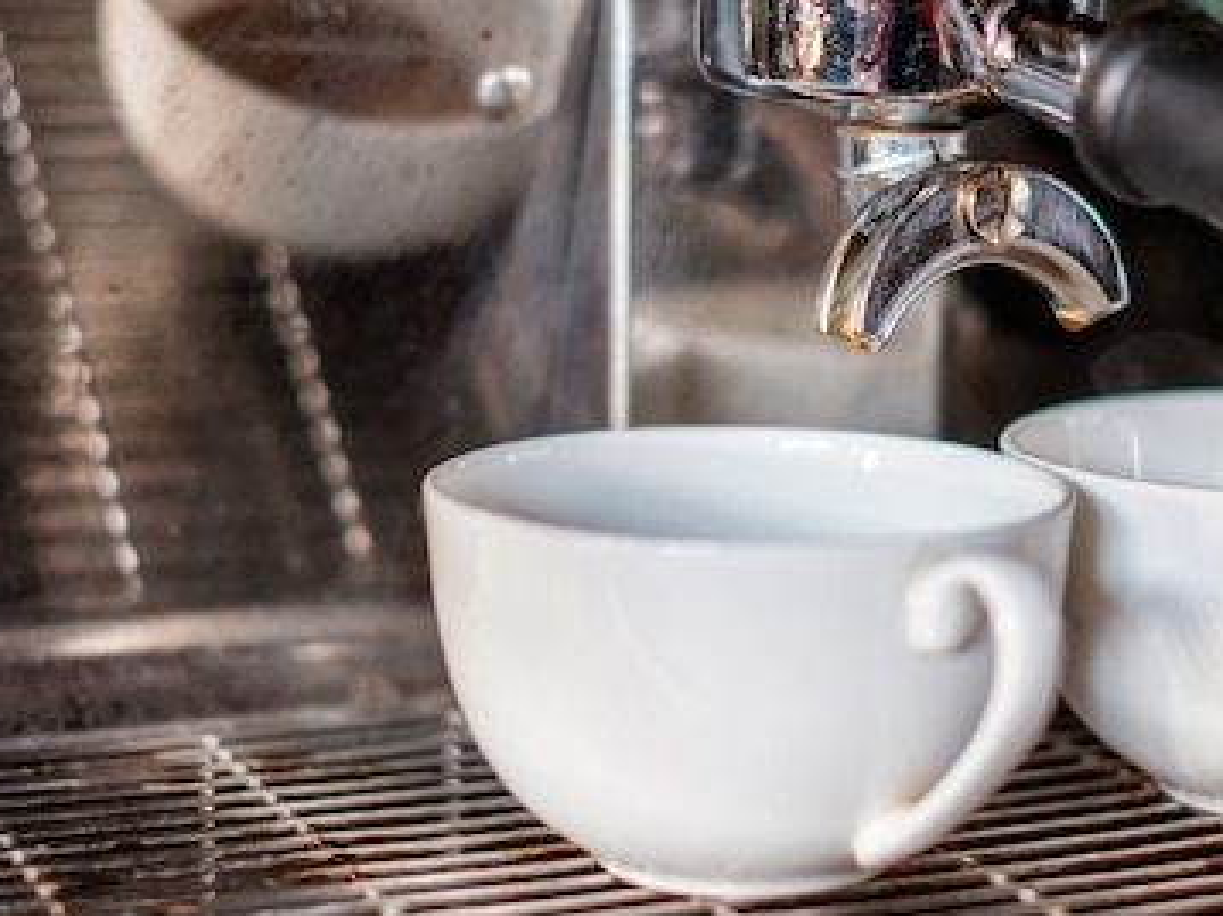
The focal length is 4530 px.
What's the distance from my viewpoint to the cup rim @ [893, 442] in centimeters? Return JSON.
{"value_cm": 71.2}

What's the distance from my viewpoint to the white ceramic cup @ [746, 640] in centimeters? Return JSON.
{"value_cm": 64.0}

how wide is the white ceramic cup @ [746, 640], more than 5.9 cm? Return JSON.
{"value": true}

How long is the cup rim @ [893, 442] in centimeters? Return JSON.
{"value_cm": 9.7}

